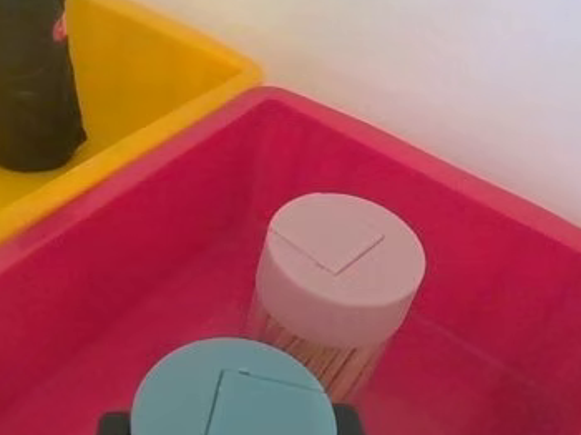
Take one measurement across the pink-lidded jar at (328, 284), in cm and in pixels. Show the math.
Actual size ≈ 4.7 cm
Endpoints: (264, 245), (397, 327)
Apparent size = √((397 - 264)² + (327 - 245)²) = 156 px
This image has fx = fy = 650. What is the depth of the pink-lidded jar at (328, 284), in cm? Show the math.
Depth = focal length × actual size / apparent size = 650 × 4.7 / 156 = 19.6 cm
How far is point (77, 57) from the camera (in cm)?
34.6
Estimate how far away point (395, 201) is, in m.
0.264
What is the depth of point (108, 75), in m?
0.339
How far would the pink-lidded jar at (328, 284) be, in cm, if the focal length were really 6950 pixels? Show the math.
Depth = focal length × actual size / apparent size = 6950 × 4.7 / 156 = 209.4 cm
